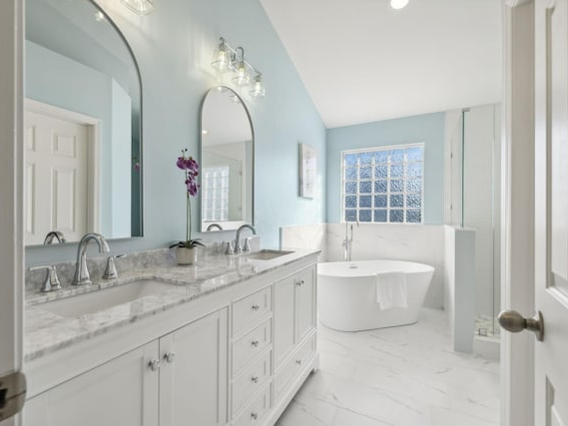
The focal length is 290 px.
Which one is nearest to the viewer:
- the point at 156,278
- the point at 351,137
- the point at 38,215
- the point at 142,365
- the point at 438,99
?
the point at 142,365

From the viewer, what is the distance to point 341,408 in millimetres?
1824

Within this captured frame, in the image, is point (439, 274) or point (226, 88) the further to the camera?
point (439, 274)

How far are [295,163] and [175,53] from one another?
6.11ft

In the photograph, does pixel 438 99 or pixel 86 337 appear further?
pixel 438 99

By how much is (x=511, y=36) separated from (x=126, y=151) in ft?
5.41

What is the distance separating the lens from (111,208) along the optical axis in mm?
1366

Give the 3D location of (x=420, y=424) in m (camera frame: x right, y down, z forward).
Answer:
(0.78, 1.21, 1.71)

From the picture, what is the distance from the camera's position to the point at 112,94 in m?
1.38

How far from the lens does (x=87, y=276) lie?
117 centimetres

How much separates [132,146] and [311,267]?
1.44 m

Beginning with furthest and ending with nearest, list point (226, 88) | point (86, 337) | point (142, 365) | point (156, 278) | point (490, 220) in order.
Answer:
point (490, 220) → point (226, 88) → point (156, 278) → point (142, 365) → point (86, 337)

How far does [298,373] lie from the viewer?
1.96 m

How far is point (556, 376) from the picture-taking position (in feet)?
2.01

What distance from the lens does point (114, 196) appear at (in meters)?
1.38

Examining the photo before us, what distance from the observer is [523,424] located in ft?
3.50

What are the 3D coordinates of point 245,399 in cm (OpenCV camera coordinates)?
(-19, 88, 138)

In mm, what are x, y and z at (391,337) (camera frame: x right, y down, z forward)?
(1033, 1204, 2871)

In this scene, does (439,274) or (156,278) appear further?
(439,274)

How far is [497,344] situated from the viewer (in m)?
2.47

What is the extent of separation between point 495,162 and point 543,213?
2.22 metres

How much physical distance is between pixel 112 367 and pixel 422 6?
307cm

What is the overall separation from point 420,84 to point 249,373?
3.31 metres
